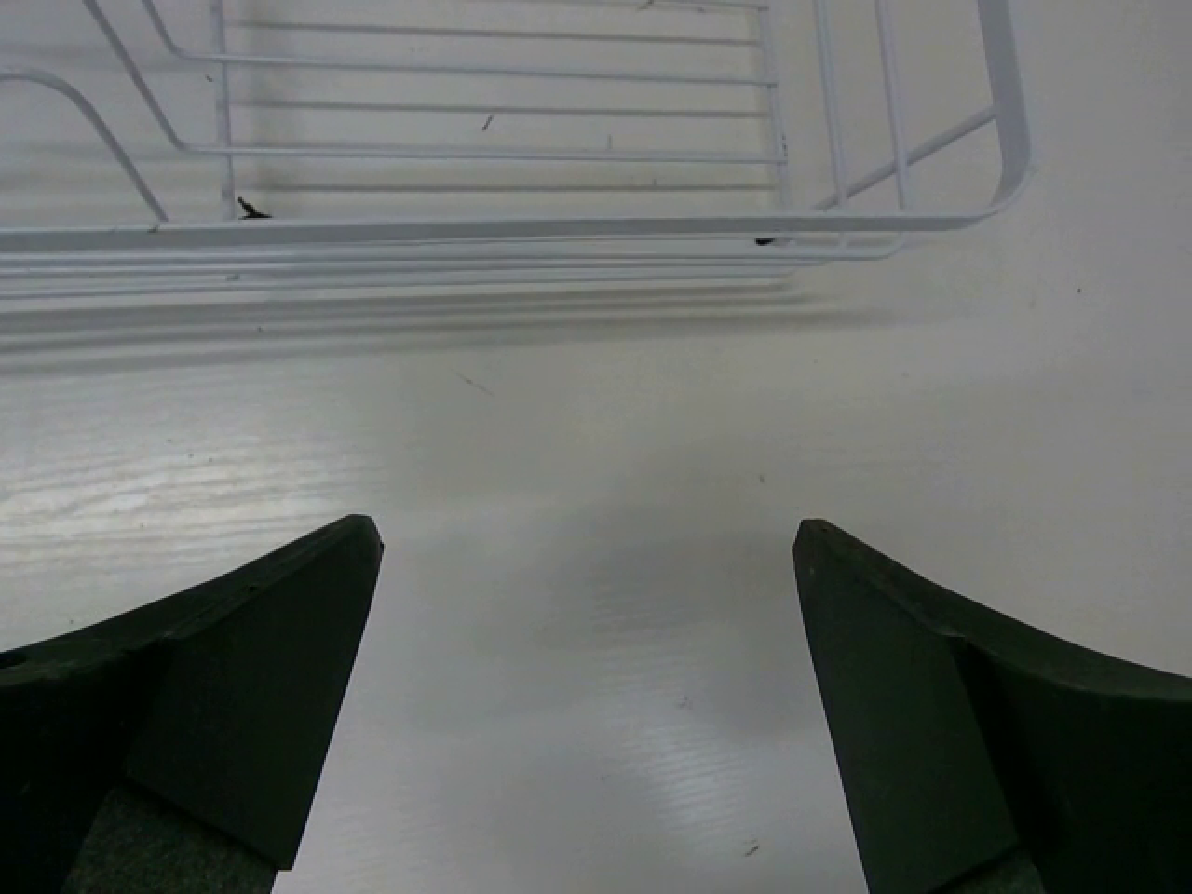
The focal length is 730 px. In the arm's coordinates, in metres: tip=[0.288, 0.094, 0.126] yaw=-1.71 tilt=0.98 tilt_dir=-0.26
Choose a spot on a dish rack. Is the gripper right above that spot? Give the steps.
Dish rack: pixel (561, 233)
Going straight down, the gripper lands at: (540, 525)
Error right in the image ≈ -0.004 m
Error up in the image ≈ 0.067 m
Image right, in the arm's axes = (cos(yaw), sin(yaw)) = (cos(-1.71), sin(-1.71)) = (-0.139, -0.990)
Image up, in the arm's axes = (-sin(yaw), cos(yaw)) = (0.990, -0.139)
Move = error right · image right + error up · image up = -0.004 · (-0.139, -0.990) + 0.067 · (0.990, -0.139) = (0.067, -0.005) m
New position = tip + move = (0.288, 0.094) + (0.067, -0.005) = (0.355, 0.089) m
Length of the move = √(0.067² + (-0.005)²) = 0.067 m
Lined up (within 0.02 m)? 0.067 ≥ 0.02, so no
